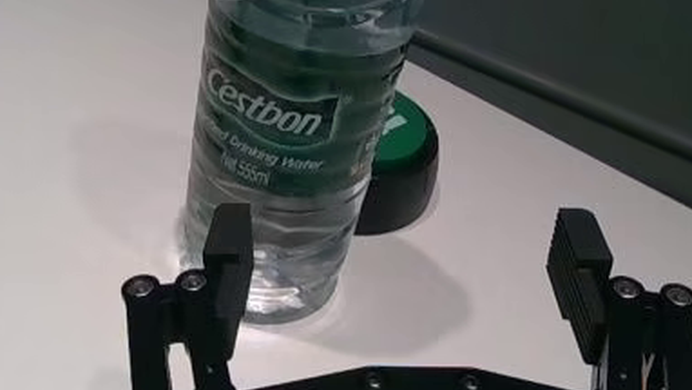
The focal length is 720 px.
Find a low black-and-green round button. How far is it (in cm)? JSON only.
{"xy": [406, 162], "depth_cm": 33.2}
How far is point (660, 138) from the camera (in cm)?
65.4
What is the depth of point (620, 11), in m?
0.591
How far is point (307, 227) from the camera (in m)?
0.243
